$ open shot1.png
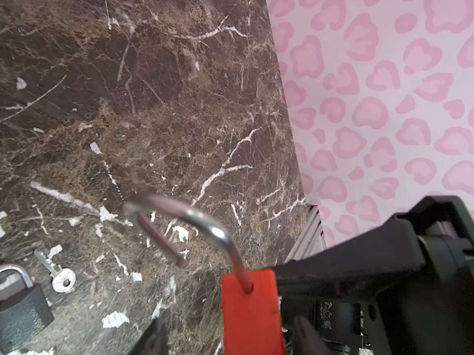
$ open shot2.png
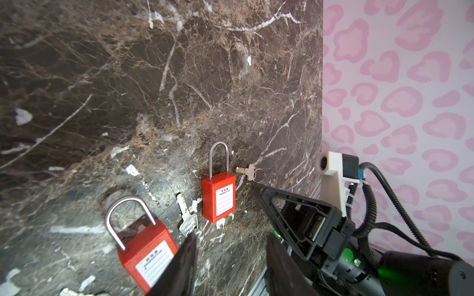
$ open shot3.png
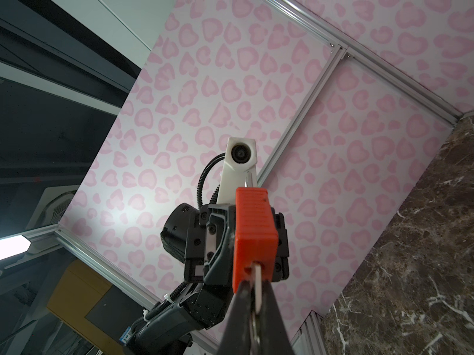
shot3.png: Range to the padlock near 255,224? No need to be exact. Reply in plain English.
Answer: The padlock near 255,224 has a depth from the camera of 10 cm.
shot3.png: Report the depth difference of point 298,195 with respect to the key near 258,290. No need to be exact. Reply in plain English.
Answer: With the key near 258,290 set to zero depth, point 298,195 sits at 58 cm.
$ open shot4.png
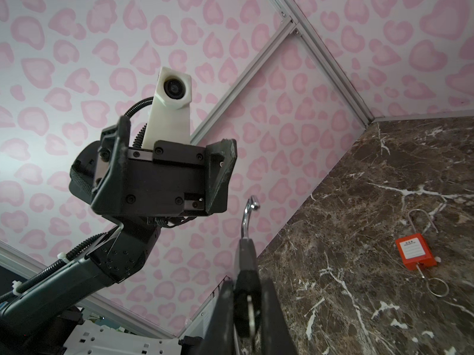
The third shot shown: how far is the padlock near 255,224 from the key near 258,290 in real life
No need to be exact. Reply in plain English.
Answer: The 3D distance between the key near 258,290 and the padlock near 255,224 comes to 3 cm.
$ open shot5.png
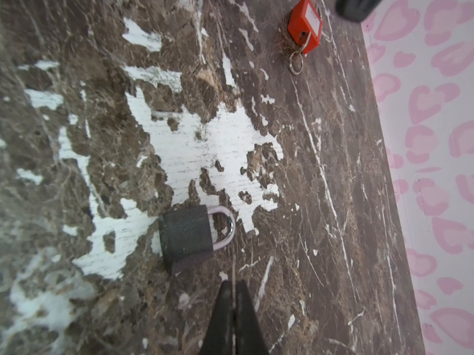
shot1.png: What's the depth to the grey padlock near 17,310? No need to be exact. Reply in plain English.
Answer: The grey padlock near 17,310 sits 18 cm from the camera.
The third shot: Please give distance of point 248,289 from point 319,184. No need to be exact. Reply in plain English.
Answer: The distance of point 248,289 from point 319,184 is about 63 cm.
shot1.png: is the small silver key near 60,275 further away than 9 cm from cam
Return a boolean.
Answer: true
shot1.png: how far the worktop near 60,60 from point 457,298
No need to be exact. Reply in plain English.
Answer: Going straight from the worktop near 60,60 to point 457,298 covers 29 cm.
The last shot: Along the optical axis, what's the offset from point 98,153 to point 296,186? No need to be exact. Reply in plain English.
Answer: The difference in camera distance, point 296,186 minus point 98,153, is 11 cm.
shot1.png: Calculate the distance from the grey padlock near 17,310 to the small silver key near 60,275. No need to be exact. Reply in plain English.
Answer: As the crow flies, the grey padlock near 17,310 to the small silver key near 60,275 is 3 cm.
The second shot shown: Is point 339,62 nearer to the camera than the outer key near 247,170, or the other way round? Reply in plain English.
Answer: In the comparison between the outer key near 247,170 and point 339,62, the closer to the camera is the outer key near 247,170.
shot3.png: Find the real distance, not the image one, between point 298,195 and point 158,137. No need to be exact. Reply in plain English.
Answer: Straight-line distance, point 298,195 to point 158,137: 53 cm.
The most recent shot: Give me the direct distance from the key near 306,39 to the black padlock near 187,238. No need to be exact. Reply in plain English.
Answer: The actual distance between the key near 306,39 and the black padlock near 187,238 is close to 25 cm.
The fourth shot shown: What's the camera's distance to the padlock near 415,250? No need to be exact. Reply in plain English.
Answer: In camera coordinates, the padlock near 415,250 has a depth of 31 cm.
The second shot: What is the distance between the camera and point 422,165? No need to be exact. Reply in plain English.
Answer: Point 422,165 sits 43 cm from the camera.
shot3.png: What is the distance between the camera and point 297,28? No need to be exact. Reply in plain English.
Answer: Looking through the camera, point 297,28 is about 63 cm away.
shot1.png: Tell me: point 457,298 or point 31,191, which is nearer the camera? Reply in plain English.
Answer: Comparing point 457,298 and point 31,191, the smaller distance from the camera belongs to point 457,298.
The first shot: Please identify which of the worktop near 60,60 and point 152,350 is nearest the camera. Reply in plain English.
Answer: Of the worktop near 60,60 and point 152,350, nearest the camera position is point 152,350.
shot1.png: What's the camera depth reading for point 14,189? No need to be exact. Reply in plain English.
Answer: Point 14,189 sits 19 cm from the camera.
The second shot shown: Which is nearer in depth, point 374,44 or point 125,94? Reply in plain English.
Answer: Of point 125,94 and point 374,44, the one nearer the lens is point 125,94.
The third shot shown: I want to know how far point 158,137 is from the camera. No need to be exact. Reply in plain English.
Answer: Looking through the camera, point 158,137 is about 74 cm away.
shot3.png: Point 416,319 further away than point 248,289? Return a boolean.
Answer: true
